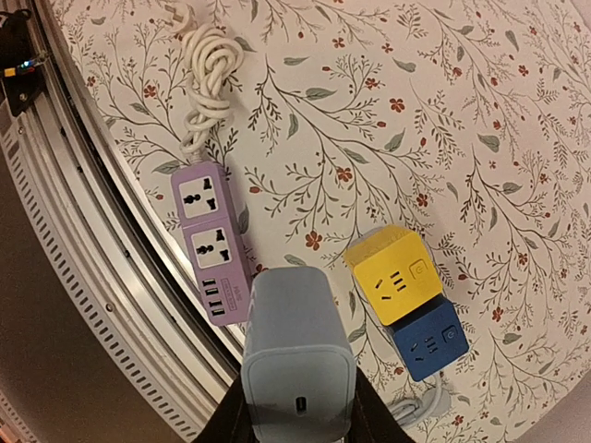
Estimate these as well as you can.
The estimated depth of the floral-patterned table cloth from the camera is 31.0cm.
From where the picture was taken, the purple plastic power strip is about 28.5cm away.
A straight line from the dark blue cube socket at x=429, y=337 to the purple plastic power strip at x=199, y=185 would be 24.6cm long.
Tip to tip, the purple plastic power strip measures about 15.6cm.
